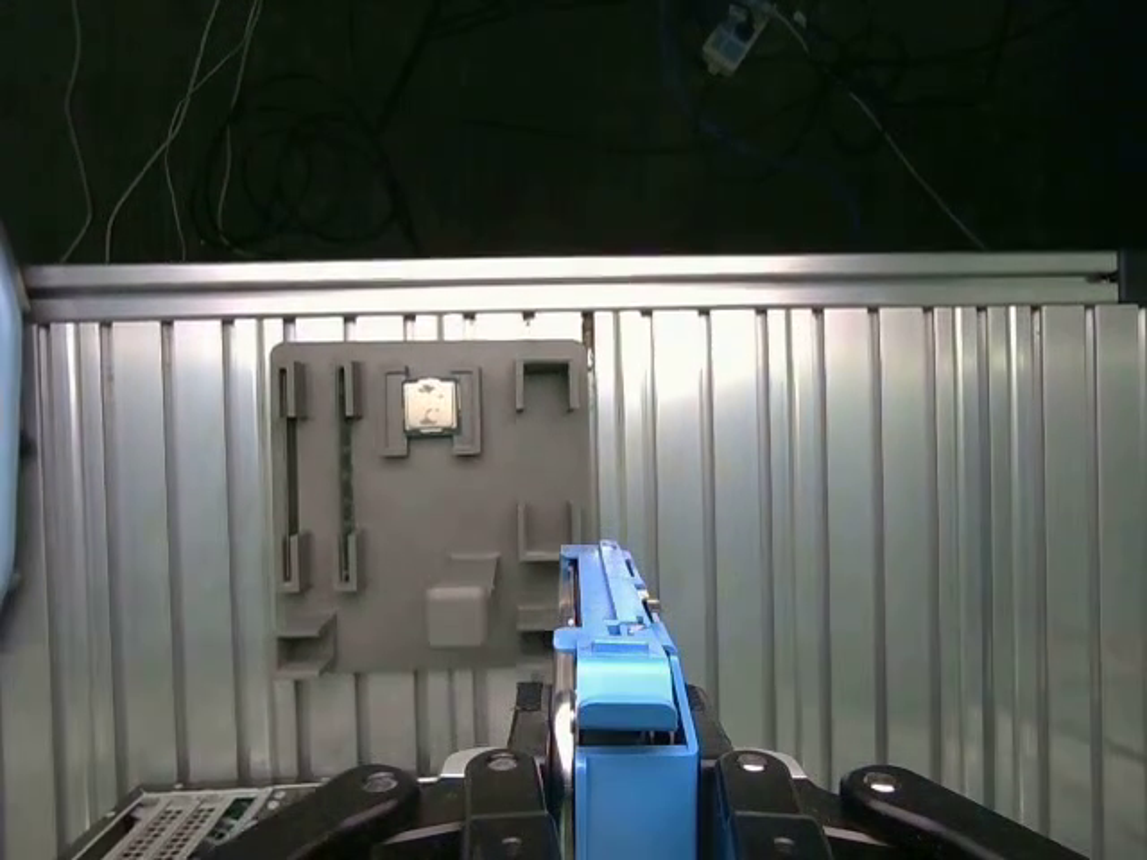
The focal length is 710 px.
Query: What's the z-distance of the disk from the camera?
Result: It's roughly 0.139 m from the lens.
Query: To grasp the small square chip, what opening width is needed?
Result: I'd say 0.033 m.
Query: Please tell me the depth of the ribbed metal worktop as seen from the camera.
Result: The camera is 0.493 m from the ribbed metal worktop.
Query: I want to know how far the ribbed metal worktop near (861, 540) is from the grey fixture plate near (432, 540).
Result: Looks like 0.294 m.
